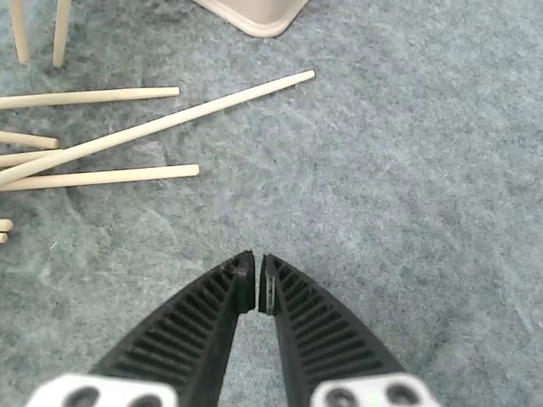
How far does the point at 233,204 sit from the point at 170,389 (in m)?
0.126

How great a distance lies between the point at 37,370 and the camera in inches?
6.34

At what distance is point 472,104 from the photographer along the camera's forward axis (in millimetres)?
225

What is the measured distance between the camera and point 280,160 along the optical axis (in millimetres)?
202

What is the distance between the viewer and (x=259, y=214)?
0.631 feet

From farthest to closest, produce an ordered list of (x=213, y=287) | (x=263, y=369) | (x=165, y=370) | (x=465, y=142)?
(x=465, y=142) → (x=263, y=369) → (x=213, y=287) → (x=165, y=370)

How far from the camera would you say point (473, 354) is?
0.183m

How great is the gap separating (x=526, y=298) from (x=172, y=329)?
183mm

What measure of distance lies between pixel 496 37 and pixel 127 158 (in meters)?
0.234

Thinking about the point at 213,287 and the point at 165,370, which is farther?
the point at 213,287

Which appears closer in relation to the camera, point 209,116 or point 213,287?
point 213,287

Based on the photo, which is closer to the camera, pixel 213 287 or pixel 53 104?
pixel 213 287

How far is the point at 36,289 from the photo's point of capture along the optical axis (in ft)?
0.562

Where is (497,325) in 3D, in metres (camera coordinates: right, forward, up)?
(0.112, 0.188, -0.061)

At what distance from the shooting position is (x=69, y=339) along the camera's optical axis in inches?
6.54

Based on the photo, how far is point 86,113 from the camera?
199 mm

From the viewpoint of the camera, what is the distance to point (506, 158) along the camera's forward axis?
0.216 m

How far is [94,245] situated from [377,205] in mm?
140

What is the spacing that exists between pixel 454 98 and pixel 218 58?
13.8cm

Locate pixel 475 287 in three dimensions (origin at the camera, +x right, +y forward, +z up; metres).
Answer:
(0.103, 0.192, -0.043)

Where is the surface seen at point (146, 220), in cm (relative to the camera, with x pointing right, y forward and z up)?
(-5.8, 18.6, -0.9)

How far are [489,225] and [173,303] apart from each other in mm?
174

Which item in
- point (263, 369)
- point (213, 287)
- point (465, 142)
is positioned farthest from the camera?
point (465, 142)
